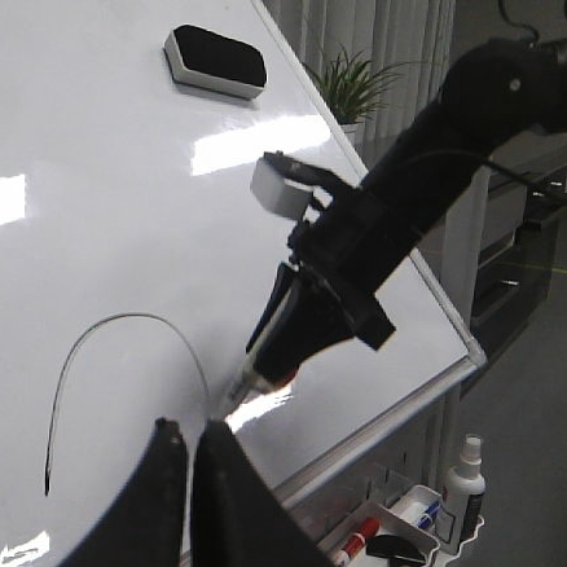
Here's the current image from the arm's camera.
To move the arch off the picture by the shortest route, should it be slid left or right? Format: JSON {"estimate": "left"}
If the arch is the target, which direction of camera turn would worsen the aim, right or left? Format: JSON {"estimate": "right"}
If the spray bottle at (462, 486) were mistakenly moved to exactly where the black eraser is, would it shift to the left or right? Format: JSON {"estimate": "left"}
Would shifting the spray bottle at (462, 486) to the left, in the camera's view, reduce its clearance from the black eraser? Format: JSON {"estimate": "yes"}
